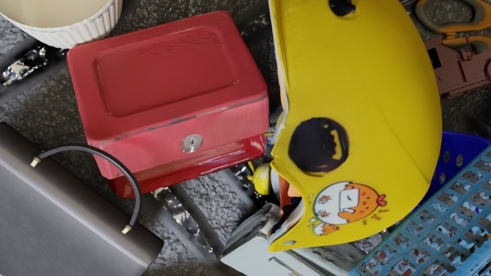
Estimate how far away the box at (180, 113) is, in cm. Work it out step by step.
Opposite edges: (84, 129), (267, 83)
Real size ≈ 17.1 cm
Size in pixels = √((267 − 84)² + (129 − 83)²) = 189 px
Focal length ≈ 570 px
Distance = focal length × real size ÷ size in pixels = 570 × 17.1 ÷ 189 = 51.6 cm
